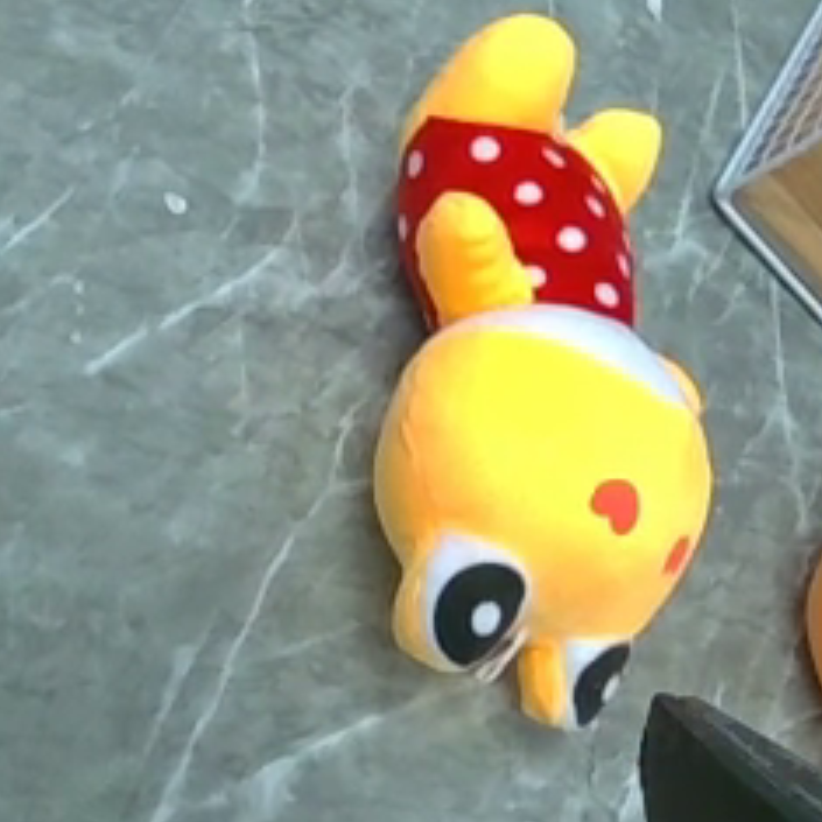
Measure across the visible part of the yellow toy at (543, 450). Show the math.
Actual span ≈ 21.0 cm
Endpoints: (543, 19), (543, 722)
Span in pixels = 722 - 19 = 703 px
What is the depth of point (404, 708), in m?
0.42
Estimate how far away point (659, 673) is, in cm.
47.4
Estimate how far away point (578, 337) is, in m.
0.38
